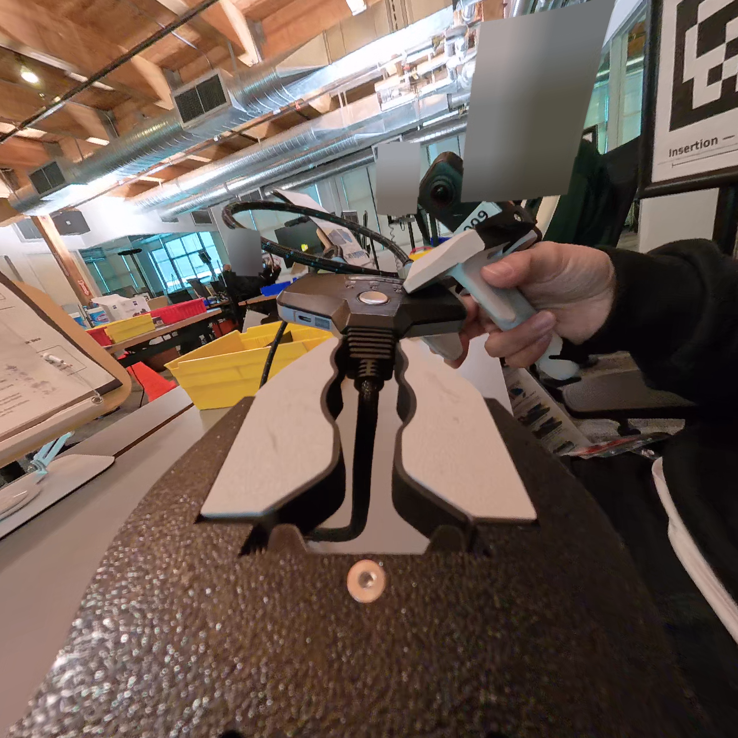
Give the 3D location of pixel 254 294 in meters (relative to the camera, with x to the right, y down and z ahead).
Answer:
(-1.468, -0.955, 3.974)

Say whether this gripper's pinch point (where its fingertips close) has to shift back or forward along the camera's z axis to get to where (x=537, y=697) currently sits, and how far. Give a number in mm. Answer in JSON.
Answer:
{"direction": "back", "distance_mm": 105}

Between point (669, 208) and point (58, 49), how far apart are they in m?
5.71

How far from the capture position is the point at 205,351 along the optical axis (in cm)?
63.4

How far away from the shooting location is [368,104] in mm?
4885

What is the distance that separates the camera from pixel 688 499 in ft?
0.74

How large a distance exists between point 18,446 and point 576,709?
0.52m

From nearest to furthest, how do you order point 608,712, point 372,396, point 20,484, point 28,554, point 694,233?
1. point 608,712
2. point 372,396
3. point 28,554
4. point 20,484
5. point 694,233

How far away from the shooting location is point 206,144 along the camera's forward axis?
474.4 cm

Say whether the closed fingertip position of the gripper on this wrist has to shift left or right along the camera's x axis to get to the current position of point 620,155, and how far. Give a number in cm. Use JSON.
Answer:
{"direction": "right", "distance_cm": 79.5}

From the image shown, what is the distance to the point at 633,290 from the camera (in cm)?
20.6

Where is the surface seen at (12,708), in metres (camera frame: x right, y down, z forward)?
(-0.221, 0.211, 0.192)

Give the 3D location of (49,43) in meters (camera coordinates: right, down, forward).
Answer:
(-2.774, -2.824, 2.685)

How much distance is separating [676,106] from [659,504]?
0.58m

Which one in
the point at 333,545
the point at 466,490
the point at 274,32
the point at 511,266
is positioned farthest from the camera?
the point at 274,32

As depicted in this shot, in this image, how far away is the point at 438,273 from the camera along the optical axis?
0.17m

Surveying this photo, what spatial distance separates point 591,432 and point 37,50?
4900 millimetres

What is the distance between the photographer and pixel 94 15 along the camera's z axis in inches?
112.44

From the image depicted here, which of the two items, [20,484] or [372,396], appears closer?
[372,396]

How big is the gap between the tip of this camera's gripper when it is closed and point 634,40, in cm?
598.9

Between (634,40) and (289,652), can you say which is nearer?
(289,652)

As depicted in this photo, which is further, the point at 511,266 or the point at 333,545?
the point at 333,545

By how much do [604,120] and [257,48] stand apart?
4.51 m

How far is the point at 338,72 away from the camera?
3142 millimetres

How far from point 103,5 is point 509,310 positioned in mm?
4839

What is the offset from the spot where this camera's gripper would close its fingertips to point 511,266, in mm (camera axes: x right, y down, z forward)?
(85, -50, 41)

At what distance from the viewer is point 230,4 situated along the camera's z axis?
305.7cm
